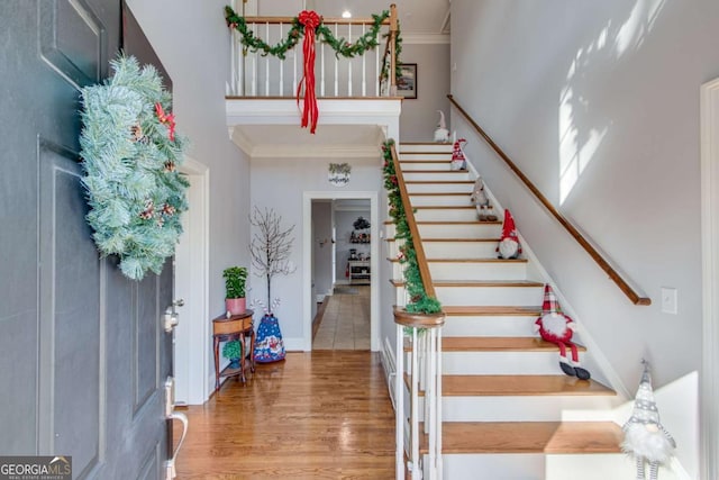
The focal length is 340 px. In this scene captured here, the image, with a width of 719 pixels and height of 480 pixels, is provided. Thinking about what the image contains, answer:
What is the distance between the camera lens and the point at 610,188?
211cm

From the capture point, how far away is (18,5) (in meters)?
0.50

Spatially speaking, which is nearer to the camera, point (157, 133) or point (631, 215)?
point (157, 133)

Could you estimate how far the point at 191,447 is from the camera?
95.7 inches

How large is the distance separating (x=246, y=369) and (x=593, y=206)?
3571 mm

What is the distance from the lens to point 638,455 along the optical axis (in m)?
1.56

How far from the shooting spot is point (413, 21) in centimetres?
600

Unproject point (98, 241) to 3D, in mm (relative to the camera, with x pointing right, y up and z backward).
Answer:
(-537, -2, -699)

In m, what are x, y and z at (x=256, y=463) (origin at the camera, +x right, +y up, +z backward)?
(-0.68, -1.48, -2.24)

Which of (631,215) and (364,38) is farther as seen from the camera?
(364,38)

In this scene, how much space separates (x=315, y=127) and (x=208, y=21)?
1.28m

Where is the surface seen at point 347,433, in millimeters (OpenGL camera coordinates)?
(-89, -1460, -2568)

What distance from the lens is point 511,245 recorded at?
3.04m

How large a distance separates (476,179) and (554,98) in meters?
1.46

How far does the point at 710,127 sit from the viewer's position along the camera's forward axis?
150cm

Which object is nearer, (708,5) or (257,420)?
(708,5)

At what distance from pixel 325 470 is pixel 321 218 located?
288 inches

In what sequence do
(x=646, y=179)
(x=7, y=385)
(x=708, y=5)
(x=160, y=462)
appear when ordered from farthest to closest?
(x=646, y=179) → (x=708, y=5) → (x=160, y=462) → (x=7, y=385)

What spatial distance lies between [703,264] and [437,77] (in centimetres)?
583

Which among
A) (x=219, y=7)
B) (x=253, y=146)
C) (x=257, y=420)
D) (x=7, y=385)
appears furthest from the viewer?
(x=253, y=146)

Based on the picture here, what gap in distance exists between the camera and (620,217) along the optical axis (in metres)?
2.02

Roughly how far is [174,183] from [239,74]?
11.4ft

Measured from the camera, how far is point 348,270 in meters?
11.6
